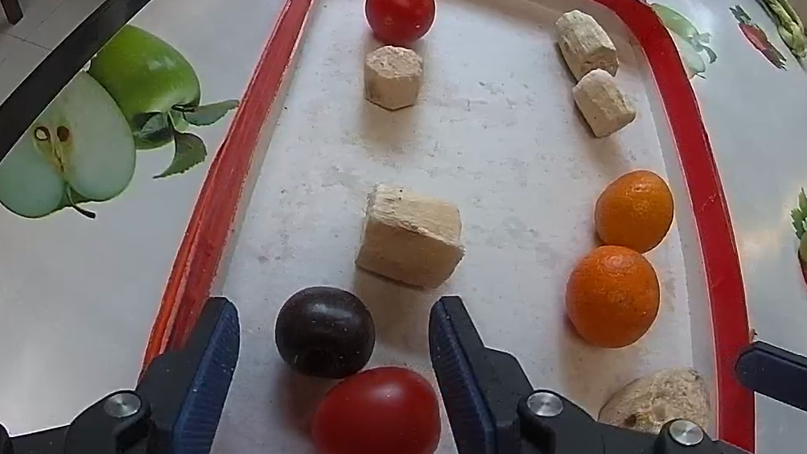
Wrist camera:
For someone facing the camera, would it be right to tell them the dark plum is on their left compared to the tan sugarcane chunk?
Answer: No.
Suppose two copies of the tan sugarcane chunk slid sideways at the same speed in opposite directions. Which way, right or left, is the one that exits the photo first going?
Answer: Right.
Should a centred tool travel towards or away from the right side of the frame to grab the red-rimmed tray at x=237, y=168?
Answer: Away from.
